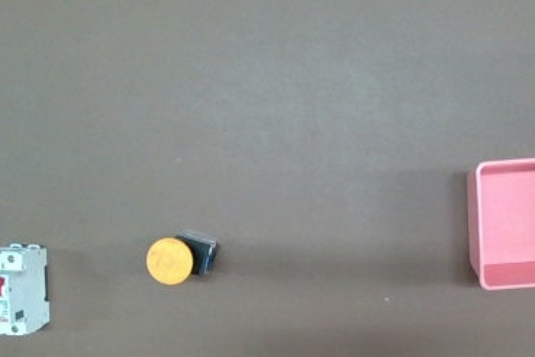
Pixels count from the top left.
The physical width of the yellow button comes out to 4 centimetres.
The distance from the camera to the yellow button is 46 centimetres.
